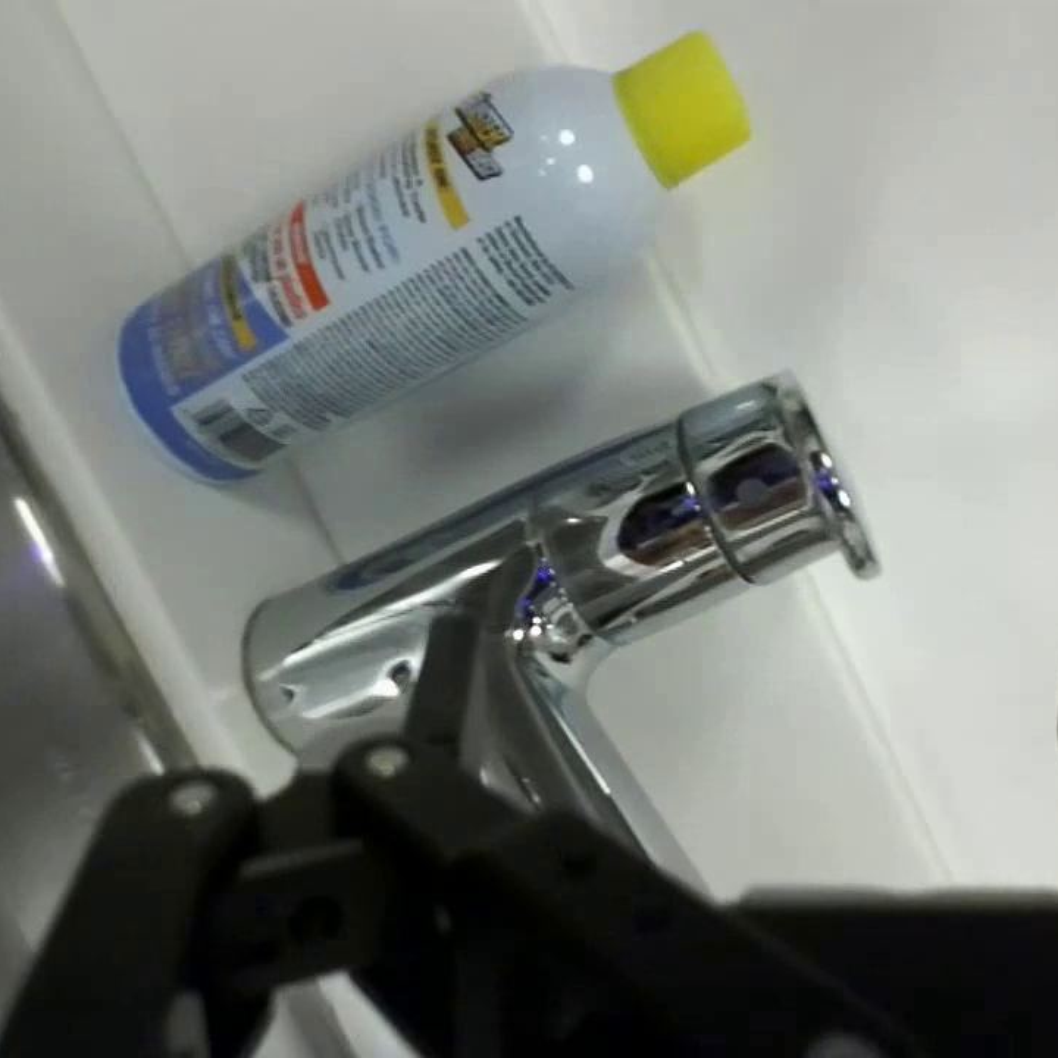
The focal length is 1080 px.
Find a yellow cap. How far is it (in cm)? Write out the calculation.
Location: (684, 110)
Edges: (632, 136), (733, 81)
Size in the image = √((733 - 632)² + (136 - 81)²) = 115 px
Physical size ≈ 3.0 cm
Distance = focal length × physical size / size in the image = 1080 × 3.0 / 115 = 28.2 cm
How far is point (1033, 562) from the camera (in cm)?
35.1
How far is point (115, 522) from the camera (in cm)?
31.2
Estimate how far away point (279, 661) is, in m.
0.331
